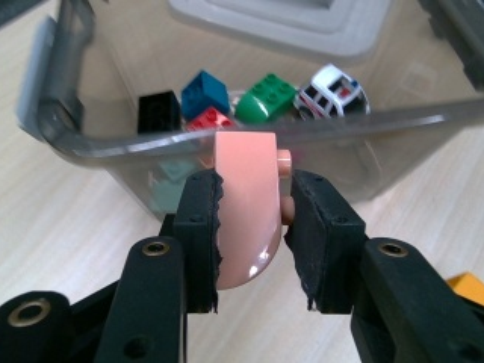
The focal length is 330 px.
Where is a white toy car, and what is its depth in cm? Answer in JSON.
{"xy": [331, 97], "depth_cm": 26.0}
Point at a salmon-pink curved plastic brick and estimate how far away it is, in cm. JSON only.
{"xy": [251, 164], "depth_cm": 11.7}
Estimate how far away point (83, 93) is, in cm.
18.2
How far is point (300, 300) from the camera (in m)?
0.229
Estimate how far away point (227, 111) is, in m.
0.291
